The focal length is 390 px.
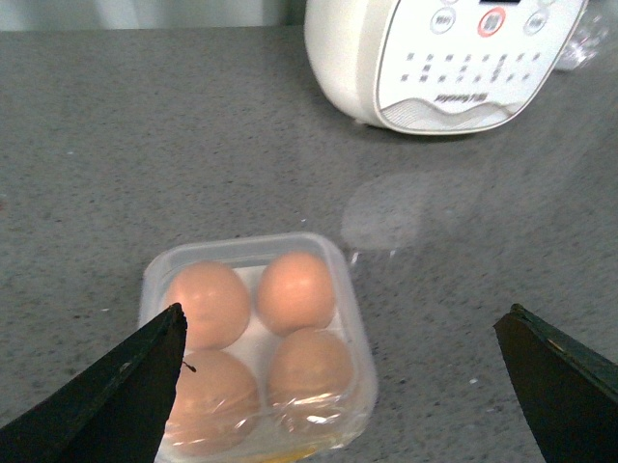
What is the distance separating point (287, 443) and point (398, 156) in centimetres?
26.0

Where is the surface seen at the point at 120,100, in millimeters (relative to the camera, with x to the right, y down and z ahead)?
(-179, -130, 363)

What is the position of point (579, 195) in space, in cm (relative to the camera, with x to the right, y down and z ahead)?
(23.6, -3.7, 33.2)

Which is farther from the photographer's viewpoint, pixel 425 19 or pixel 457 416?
pixel 425 19

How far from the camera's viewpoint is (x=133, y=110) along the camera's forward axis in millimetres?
354

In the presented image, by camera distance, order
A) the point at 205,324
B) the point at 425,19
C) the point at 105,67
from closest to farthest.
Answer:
the point at 205,324
the point at 425,19
the point at 105,67

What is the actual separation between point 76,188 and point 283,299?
0.669ft

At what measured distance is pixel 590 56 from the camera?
18.32 inches

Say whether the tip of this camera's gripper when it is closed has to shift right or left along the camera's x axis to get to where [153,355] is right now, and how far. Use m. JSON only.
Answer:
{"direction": "left", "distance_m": 0.041}

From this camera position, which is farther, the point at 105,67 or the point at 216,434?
the point at 105,67

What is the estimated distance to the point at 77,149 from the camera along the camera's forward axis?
314 mm

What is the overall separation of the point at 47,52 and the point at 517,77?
465 mm

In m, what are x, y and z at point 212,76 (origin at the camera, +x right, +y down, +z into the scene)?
(-0.101, -0.170, 0.406)

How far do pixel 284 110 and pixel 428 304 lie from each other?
23.3 centimetres

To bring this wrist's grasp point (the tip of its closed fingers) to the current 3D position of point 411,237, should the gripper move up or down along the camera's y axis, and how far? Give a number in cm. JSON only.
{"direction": "up", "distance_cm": 2.1}

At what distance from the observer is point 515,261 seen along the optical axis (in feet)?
0.908

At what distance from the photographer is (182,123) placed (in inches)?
13.68

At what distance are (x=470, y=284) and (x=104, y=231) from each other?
252 mm

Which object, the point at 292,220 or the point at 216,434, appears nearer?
the point at 216,434

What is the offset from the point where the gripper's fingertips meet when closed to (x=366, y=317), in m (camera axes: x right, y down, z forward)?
(0.027, 0.028, 0.135)

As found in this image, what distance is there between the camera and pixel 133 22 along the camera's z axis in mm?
458

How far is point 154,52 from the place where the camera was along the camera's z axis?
0.429m

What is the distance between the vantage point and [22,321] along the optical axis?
8.50 inches

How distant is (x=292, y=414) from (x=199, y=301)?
6.1cm

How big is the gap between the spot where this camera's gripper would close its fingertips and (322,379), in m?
0.064

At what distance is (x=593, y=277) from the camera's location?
27.4cm

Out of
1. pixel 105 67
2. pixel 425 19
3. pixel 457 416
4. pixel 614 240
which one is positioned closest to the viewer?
pixel 457 416
